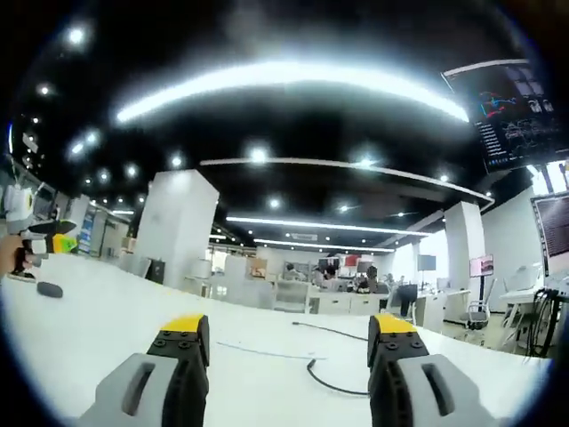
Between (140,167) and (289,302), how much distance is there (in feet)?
14.850

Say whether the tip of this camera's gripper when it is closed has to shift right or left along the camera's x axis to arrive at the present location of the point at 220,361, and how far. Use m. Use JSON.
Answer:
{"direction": "left", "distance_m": 0.153}

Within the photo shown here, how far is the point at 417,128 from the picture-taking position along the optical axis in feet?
6.021

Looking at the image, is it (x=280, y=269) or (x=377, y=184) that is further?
(x=280, y=269)

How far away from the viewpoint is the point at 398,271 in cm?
529.1

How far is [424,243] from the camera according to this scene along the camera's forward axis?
519.3 cm

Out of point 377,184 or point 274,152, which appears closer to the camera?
point 274,152

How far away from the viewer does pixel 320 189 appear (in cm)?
388.5

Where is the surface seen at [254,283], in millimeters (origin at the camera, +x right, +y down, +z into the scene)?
(-234, 420, 1309)

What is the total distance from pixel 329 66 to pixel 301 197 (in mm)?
3118

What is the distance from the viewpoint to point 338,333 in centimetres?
61.5

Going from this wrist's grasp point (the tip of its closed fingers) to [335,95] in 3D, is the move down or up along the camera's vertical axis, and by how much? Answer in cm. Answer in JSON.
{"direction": "up", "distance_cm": 155.9}

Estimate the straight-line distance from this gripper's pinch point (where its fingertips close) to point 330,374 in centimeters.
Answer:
31.6

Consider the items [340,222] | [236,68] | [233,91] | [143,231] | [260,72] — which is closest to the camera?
[260,72]

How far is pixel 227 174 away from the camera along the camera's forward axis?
12.183 feet

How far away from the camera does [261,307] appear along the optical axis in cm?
125.7

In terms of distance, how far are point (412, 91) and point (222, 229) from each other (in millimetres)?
5318

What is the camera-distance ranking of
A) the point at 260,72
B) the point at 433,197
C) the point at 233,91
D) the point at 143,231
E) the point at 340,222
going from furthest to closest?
the point at 340,222 > the point at 433,197 > the point at 143,231 > the point at 233,91 > the point at 260,72

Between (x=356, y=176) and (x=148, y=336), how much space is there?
3519mm

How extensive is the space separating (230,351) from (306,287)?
192.4cm

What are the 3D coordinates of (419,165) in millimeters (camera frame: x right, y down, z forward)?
(2252, -1016, 2515)

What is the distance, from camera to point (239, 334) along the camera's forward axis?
513 mm

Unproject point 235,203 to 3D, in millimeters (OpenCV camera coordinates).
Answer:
(-1420, -608, 5007)

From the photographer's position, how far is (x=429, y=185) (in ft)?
9.370

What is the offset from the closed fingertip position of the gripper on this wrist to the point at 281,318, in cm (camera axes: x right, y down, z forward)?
(-3.8, 38.6, 69.4)

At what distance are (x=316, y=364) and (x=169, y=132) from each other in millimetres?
3485

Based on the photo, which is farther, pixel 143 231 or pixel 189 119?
pixel 143 231
